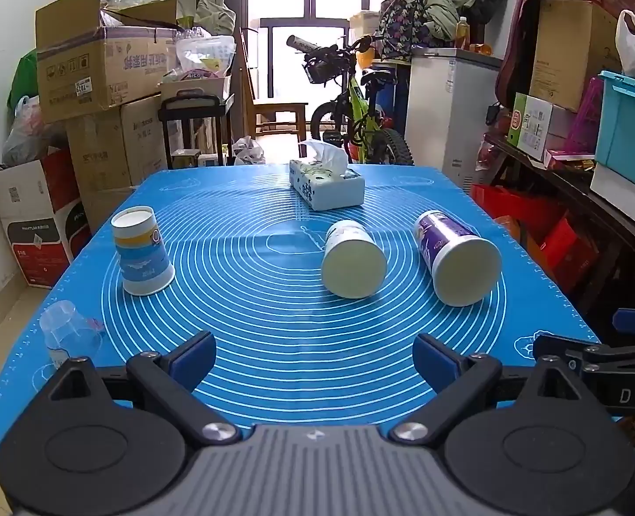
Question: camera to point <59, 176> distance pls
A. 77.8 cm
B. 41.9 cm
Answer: A

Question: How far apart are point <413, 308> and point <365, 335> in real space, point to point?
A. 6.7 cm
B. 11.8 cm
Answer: A

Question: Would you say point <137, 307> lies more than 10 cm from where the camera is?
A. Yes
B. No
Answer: A

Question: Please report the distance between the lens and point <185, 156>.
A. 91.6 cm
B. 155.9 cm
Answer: A

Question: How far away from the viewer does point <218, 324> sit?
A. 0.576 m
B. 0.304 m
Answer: B

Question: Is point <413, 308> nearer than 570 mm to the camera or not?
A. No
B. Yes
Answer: B

